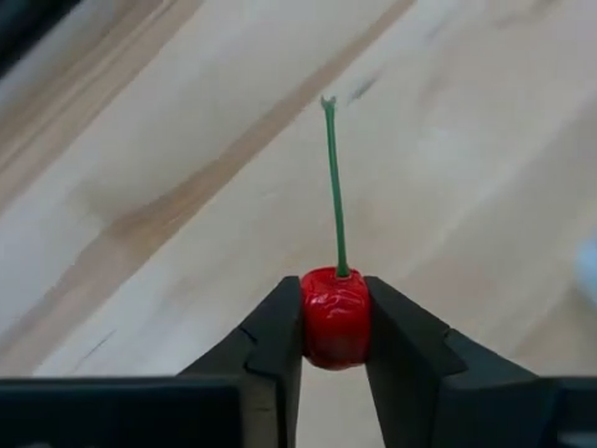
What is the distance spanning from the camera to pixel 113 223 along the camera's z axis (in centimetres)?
17.6

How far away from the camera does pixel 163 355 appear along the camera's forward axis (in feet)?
0.592

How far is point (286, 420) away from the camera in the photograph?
0.197 ft

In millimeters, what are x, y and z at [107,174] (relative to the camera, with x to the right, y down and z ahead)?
(-83, -21, 176)

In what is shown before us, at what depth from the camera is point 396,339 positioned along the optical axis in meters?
0.073

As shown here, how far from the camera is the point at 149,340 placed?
179 millimetres

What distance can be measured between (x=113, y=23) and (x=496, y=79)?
171 millimetres

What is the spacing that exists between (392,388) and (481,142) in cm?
14.5

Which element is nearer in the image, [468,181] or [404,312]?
[404,312]

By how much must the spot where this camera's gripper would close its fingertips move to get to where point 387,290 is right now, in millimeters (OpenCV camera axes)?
(10, -4, -13)

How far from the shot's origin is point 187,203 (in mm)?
179

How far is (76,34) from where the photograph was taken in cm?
16.8

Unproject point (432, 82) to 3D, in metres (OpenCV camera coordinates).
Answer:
(0.060, -0.064, 0.181)

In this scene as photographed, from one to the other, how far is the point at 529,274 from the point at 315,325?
14.6cm

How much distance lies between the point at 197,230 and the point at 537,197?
0.520 ft

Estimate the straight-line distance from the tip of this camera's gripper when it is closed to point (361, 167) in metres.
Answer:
0.088

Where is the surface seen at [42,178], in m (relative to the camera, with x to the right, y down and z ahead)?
(-0.110, -0.020, 0.173)

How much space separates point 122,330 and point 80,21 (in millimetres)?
132

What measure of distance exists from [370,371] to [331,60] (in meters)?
0.137

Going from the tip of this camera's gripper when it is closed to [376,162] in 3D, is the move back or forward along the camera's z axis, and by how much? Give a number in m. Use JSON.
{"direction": "forward", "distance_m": 0.073}

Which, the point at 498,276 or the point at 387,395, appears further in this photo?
the point at 498,276

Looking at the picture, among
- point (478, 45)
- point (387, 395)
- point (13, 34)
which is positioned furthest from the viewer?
point (478, 45)

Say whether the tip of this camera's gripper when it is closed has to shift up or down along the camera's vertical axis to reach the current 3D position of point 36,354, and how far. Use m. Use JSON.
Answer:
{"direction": "down", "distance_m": 0.036}

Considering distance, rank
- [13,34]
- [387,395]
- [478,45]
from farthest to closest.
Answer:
[478,45]
[13,34]
[387,395]

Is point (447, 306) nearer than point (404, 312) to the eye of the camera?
No

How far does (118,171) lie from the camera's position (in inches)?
6.92

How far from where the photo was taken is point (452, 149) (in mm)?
184
